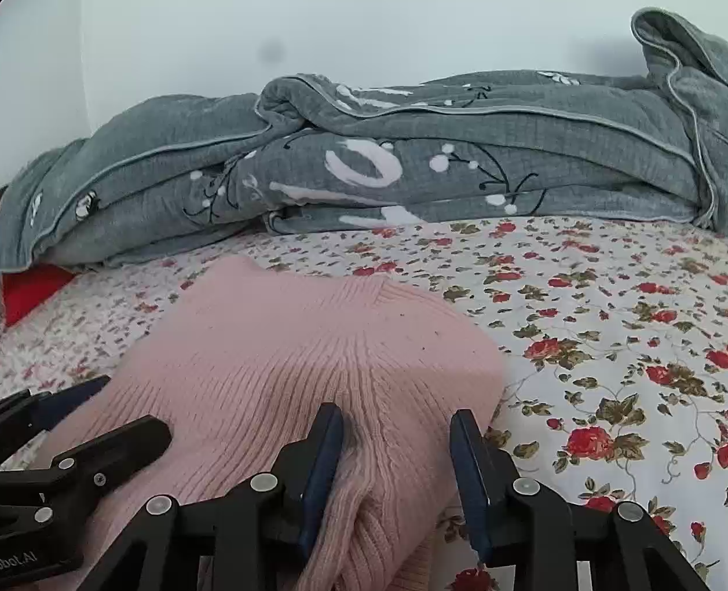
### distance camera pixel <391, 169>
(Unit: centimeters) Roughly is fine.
About 41 centimeters.

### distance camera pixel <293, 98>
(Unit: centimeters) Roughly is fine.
About 45 centimeters.

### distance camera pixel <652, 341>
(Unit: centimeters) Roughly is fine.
About 16 centimeters.

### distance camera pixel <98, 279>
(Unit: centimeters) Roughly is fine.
About 58 centimeters.

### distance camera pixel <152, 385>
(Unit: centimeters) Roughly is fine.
About 15 centimeters.

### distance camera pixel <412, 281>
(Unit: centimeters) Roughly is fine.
About 30 centimeters.

